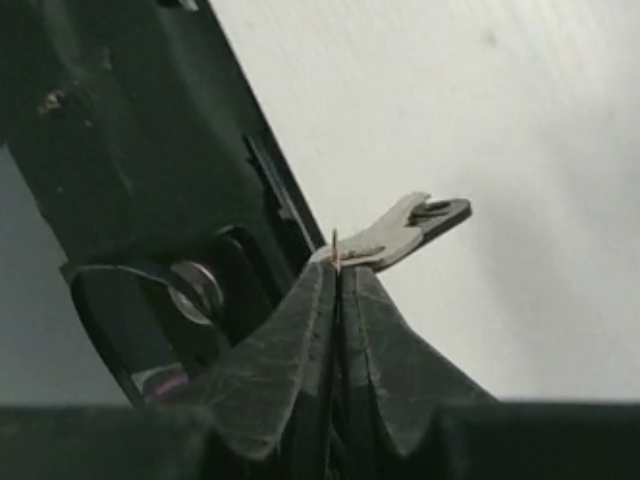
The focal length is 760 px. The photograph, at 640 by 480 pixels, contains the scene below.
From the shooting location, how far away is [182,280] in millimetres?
330

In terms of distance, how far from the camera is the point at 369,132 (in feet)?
0.864

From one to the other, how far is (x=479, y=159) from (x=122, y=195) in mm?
171

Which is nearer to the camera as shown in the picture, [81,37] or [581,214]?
[581,214]

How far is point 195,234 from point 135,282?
4.5cm

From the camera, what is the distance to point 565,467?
3.2 cm

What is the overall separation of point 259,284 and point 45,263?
0.146 metres

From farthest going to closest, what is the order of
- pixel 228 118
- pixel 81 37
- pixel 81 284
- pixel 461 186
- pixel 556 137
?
pixel 81 284 → pixel 81 37 → pixel 228 118 → pixel 461 186 → pixel 556 137

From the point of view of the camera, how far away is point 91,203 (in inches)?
14.03

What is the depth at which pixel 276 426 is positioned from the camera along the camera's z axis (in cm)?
7.0

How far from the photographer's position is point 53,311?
0.410 m

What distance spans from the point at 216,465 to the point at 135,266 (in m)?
0.310

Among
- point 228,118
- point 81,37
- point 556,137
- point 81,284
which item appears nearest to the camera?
point 556,137

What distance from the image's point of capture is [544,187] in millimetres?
238

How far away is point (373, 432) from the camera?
75mm

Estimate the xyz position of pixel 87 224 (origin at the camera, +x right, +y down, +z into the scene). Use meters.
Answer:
(-0.110, -0.008, 0.364)

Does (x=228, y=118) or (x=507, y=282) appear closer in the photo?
(x=507, y=282)

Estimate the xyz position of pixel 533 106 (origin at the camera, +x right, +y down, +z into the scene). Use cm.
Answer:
(6.6, -4.1, 22.9)

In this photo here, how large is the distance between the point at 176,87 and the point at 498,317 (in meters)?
0.154

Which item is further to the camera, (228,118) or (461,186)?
(228,118)

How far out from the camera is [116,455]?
0.110 feet

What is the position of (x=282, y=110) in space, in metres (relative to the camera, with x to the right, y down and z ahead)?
(-0.014, -0.048, 0.279)

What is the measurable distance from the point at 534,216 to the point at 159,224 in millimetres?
170
